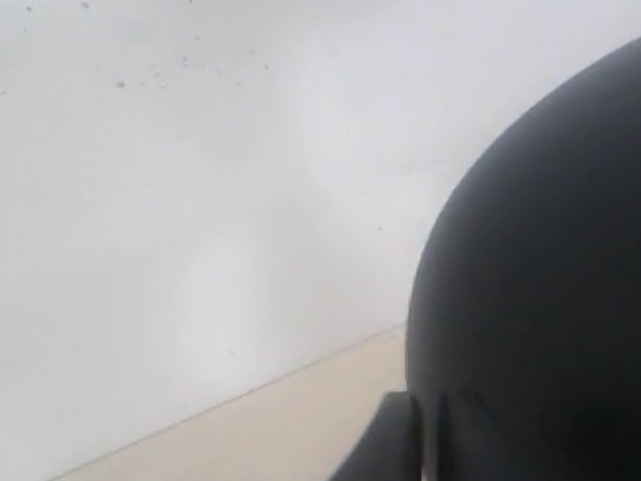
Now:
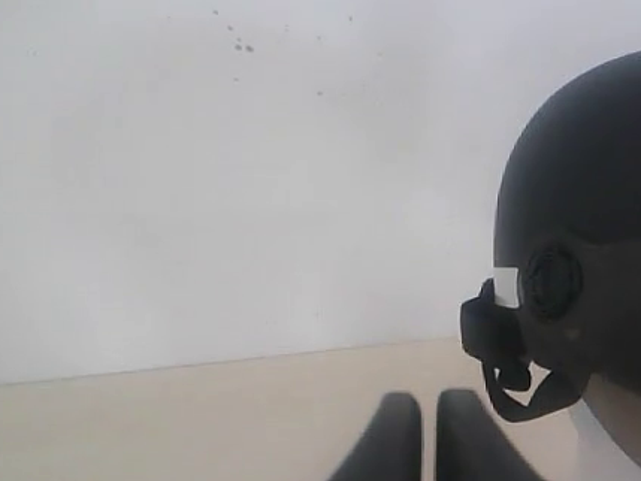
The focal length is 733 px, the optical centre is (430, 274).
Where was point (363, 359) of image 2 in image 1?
[310, 388]
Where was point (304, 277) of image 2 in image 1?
[200, 320]
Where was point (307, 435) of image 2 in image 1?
out of view
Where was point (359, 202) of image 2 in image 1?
[240, 210]
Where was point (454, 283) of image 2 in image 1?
[397, 263]
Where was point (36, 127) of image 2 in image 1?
out of view
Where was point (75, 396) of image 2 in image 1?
out of view
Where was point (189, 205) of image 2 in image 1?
[1, 289]
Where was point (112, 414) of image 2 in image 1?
out of view
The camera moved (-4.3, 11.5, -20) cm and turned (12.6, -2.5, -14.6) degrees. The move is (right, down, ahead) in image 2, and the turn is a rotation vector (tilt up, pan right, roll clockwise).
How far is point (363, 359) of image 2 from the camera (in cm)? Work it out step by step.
Match in image 1: (310, 388)
Lens distortion: small
Corrected for the turn = (310, 388) rotated by (-12.6, 2.5, 14.6) degrees = (289, 526)
Parallax in y = 526 − 359 = 167 px
Pixels from centre = 526 − 274 = 252 px
Depth = (focal length × move down − pixels from centre × move ahead) ÷ parallax = (733 × 11.5 − 252 × (-20)) ÷ 167 = (8429.5 − (-5040)) ÷ 167 = 13469.5 ÷ 167 = 80.7 cm
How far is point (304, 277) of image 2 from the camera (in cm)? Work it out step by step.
Match in image 1: (200, 320)
Lens distortion: small
Corrected for the turn = (200, 320) rotated by (-12.6, 2.5, 14.6) degrees = (203, 426)
Parallax in y = 426 − 277 = 149 px
Pixels from centre = 426 − 274 = 152 px
Depth = (focal length × move down − pixels from centre × move ahead) ÷ parallax = (733 × 11.5 − 152 × (-20)) ÷ 149 = (8429.5 − (-3040)) ÷ 149 = 11469.5 ÷ 149 = 77.0 cm
